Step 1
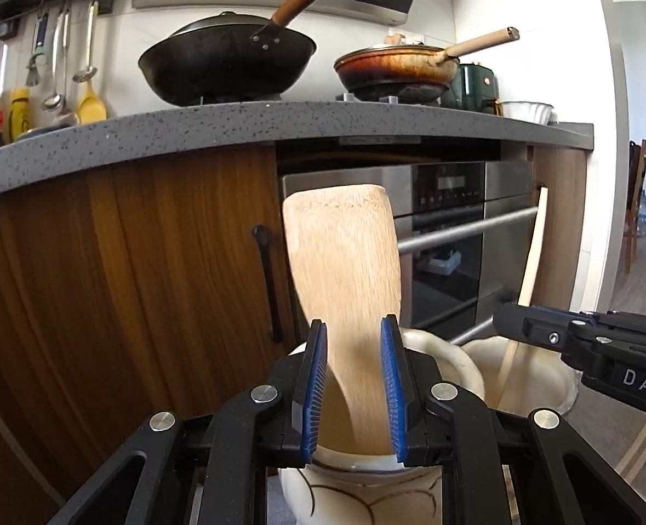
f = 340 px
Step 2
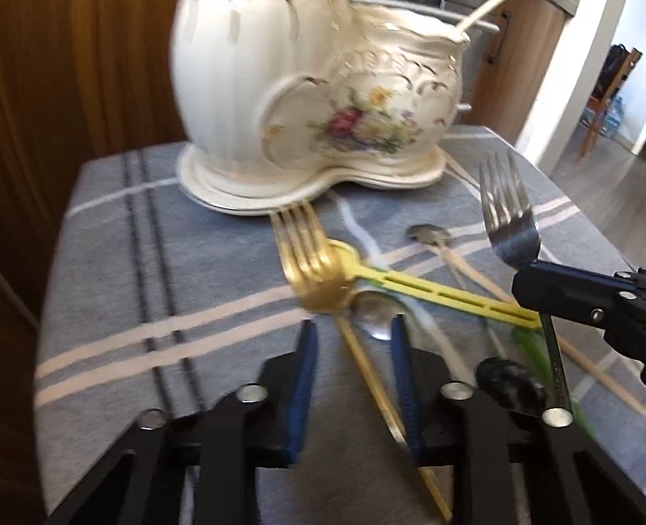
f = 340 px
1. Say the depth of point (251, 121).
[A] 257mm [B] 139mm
B
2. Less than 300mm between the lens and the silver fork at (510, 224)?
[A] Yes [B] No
A
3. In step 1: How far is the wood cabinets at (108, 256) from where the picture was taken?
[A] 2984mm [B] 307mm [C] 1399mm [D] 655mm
B
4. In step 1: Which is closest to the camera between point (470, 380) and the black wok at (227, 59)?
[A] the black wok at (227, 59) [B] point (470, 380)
B
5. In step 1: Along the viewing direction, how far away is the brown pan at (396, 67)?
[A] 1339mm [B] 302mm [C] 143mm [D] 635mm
D
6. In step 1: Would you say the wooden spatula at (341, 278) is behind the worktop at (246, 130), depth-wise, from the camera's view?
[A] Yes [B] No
B
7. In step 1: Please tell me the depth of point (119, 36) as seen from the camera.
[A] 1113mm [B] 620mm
B
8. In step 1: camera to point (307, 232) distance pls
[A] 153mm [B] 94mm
A
